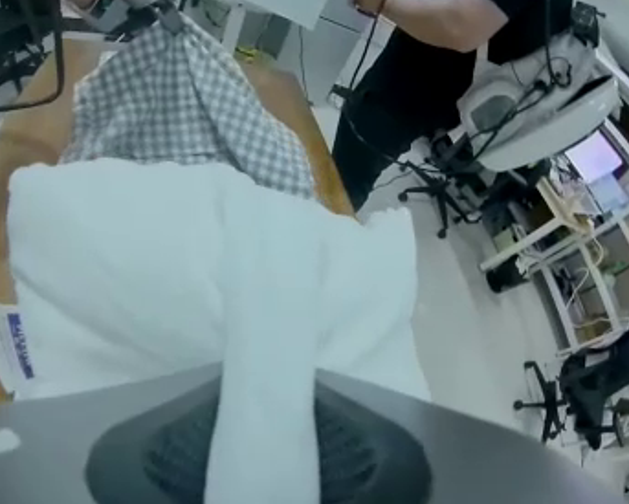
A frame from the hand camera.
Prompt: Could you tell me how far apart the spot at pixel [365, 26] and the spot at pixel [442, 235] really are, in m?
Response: 1.64

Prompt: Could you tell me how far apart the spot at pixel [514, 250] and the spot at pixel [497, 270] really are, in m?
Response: 0.21

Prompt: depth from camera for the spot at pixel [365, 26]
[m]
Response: 1.60

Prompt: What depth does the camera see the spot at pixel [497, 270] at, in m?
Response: 2.07

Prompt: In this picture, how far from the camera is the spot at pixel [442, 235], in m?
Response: 2.05

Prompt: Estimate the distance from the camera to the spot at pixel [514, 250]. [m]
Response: 1.94

